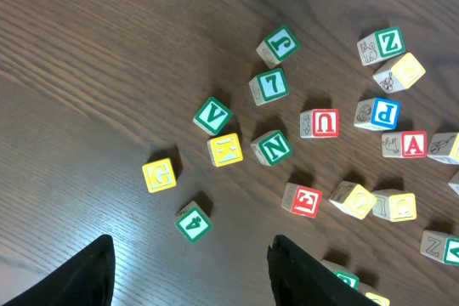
Operator: gripper left of the yellow cube at column 224, row 147?
Robot: Yes.
Operator: Please indicate whether the yellow block at column 158, row 172 is to the right or left of the gripper jaws in the image.
Robot: Left.
